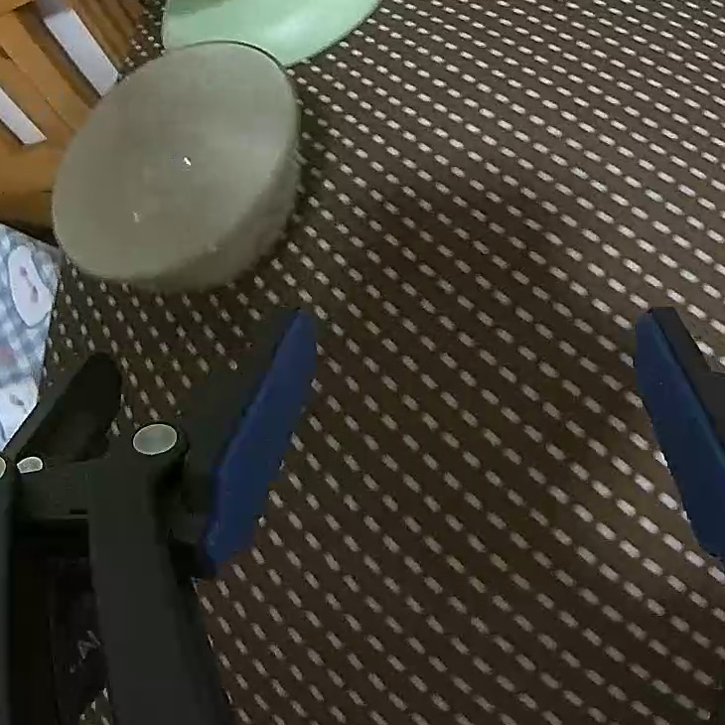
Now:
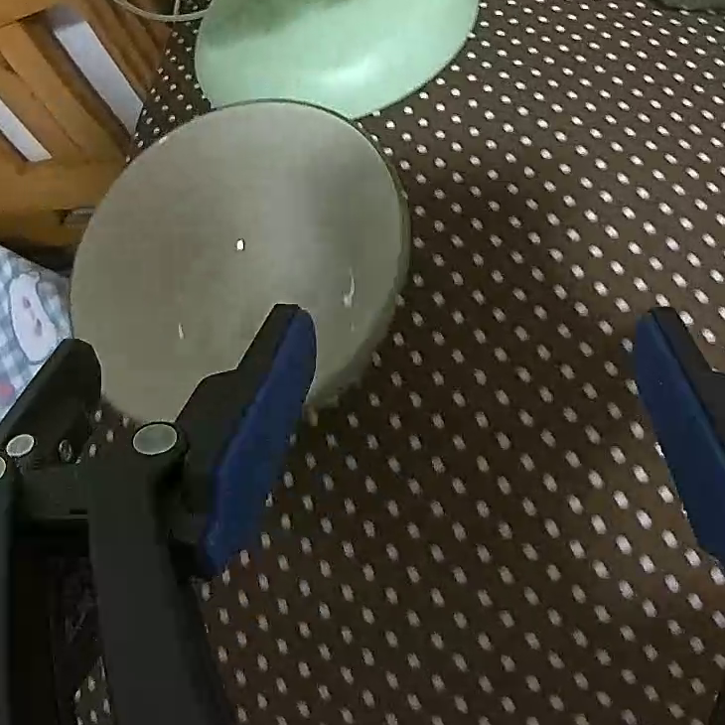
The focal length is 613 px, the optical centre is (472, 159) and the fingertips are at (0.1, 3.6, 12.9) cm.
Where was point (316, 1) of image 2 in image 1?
out of view
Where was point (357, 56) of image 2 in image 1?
[291, 14]
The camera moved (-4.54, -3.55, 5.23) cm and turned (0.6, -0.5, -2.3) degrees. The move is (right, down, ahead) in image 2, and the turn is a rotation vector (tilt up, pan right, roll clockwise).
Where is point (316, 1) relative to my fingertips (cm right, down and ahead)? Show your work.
In image 1: out of view, so can't triangulate
Depth by eye ~ 31.6 cm
Right of the camera ~ -8.4 cm
Down from the camera ~ -8.5 cm
Offset = (right, down, depth) - fingertips = (-8.4, -8.5, 31.6) - (0.1, 3.6, 12.9) = (-8.5, -12.1, 18.7) cm
If I closed now, would that point be between the fingertips? no
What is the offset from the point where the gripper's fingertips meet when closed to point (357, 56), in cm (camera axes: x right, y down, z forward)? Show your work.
In image 1: (291, 14)
Lens distortion: too large to triangulate
Depth by eye ~ 30.2 cm
Right of the camera ~ -5.8 cm
Down from the camera ~ -5.2 cm
Offset = (right, down, depth) - fingertips = (-5.8, -5.2, 30.2) - (0.1, 3.6, 12.9) = (-5.9, -8.8, 17.3) cm
If I closed now, would that point be between the fingertips? no
